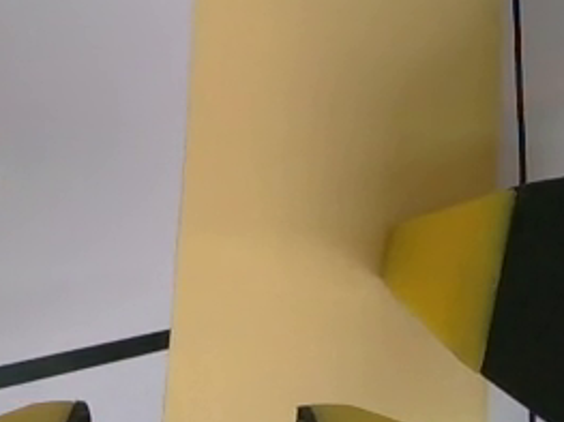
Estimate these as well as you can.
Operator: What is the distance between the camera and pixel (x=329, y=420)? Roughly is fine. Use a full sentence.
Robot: The range from the camera to pixel (x=329, y=420) is 3 in.
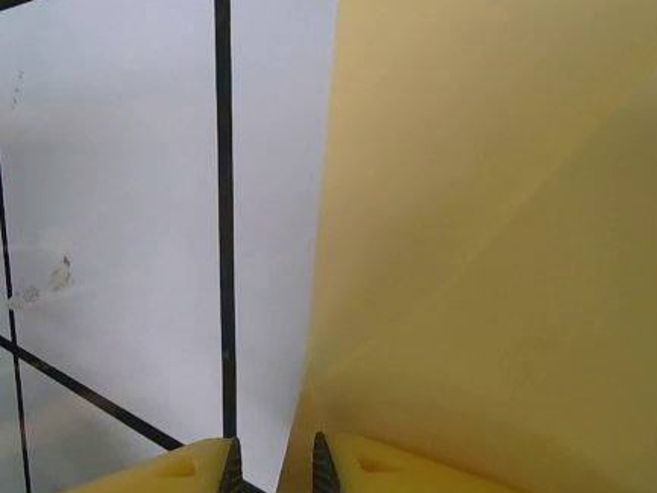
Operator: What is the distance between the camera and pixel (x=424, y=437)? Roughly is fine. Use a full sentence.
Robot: The range from the camera to pixel (x=424, y=437) is 3 in.
